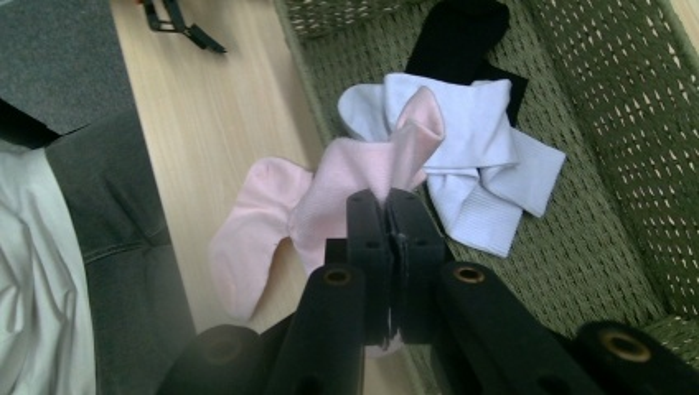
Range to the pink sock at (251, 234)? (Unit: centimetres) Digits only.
35.6
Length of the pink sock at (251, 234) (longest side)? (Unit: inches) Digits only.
6.1
